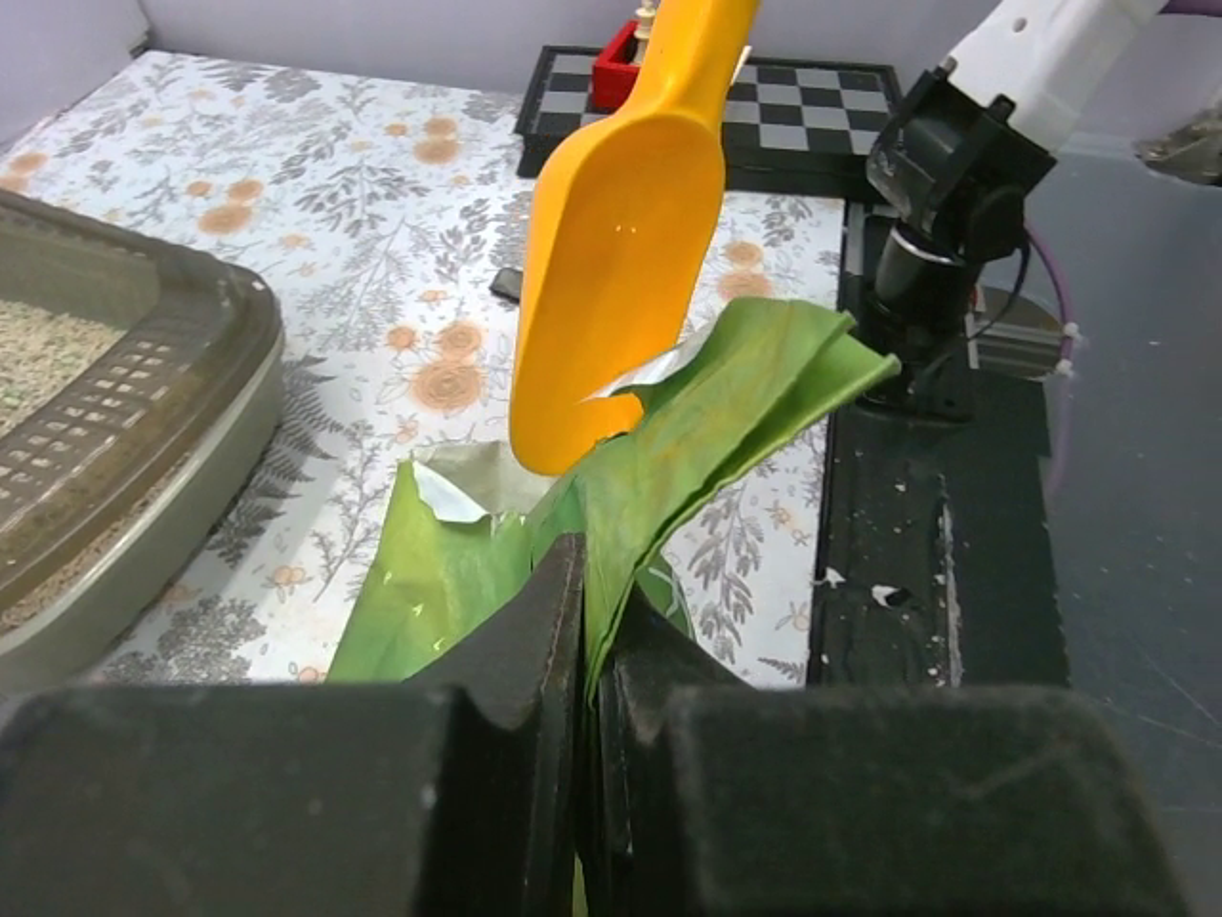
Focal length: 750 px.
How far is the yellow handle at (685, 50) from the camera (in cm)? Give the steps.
Real span ≈ 2.6 cm
Edges: (649, 39), (734, 67)
Span in pixels = √((734 − 649)² + (67 − 39)²) = 89 px
Distance from the camera = focal length × real span ÷ span in pixels = 750 × 2.6 ÷ 89 = 21.9 cm
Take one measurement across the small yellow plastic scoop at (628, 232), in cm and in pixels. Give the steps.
Real span ≈ 5.9 cm
Edges: (531, 215), (707, 247)
Span in pixels = √((707 − 531)² + (247 − 215)²) = 179 px
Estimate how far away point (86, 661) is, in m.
0.349
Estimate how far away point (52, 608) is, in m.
0.310
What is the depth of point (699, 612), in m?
0.379
